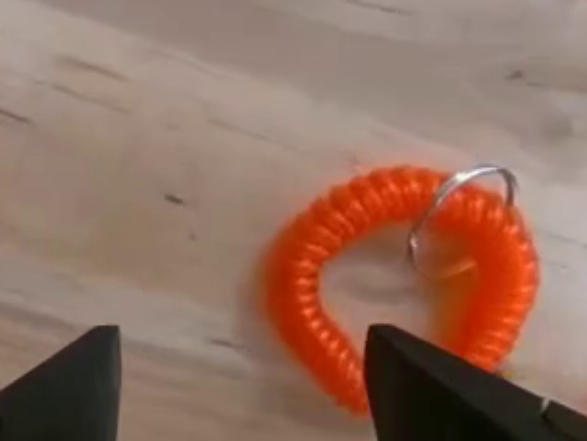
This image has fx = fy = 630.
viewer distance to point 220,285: 5.5 inches
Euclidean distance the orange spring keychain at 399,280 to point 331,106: 1.6 inches
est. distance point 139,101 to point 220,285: 1.8 inches
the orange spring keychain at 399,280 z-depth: 5.6 inches
